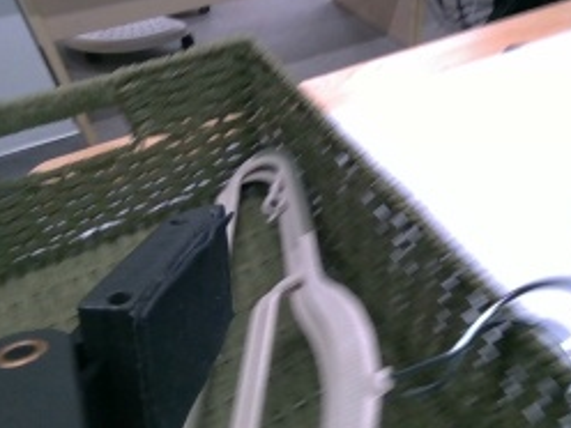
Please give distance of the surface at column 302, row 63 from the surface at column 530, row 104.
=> Around 138 cm, point to point.
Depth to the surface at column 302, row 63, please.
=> The depth is 176 cm.
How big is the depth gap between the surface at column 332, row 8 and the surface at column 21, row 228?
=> Around 173 cm, I think.
